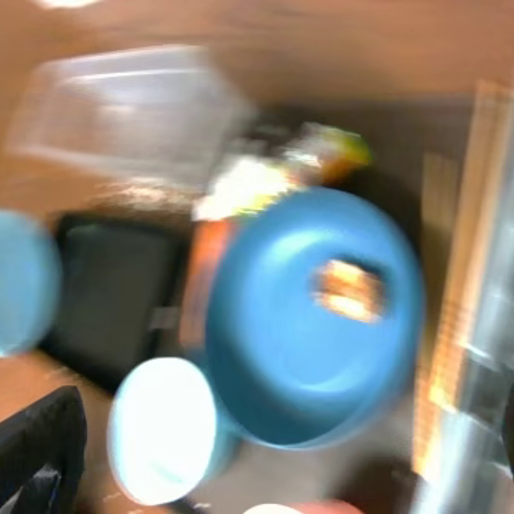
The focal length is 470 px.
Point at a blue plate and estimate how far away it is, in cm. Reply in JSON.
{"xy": [310, 369], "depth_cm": 38.7}
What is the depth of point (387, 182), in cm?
39.4
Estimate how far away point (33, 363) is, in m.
0.634
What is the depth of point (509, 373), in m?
0.273
